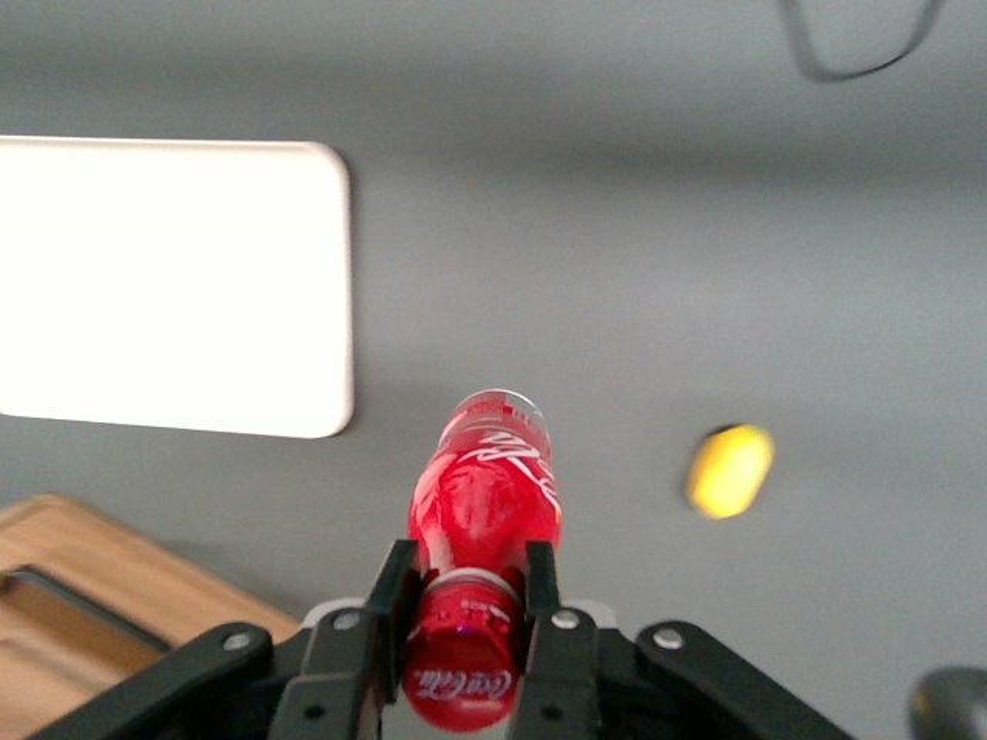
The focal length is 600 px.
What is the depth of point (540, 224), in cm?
50.0
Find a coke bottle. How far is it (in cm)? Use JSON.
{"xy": [481, 495], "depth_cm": 16.4}
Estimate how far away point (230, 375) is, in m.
0.55
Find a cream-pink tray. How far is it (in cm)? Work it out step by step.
Pixel: (171, 285)
Edges: (174, 428), (180, 141)
Size in pixels = sqrt((180 - 174)^2 + (428 - 141)^2) = 287 px
Actual size ≈ 26.3 cm
Depth = focal length * actual size / size in pixels = 600 * 26.3 / 287 = 55.0 cm
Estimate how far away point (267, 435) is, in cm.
56.5
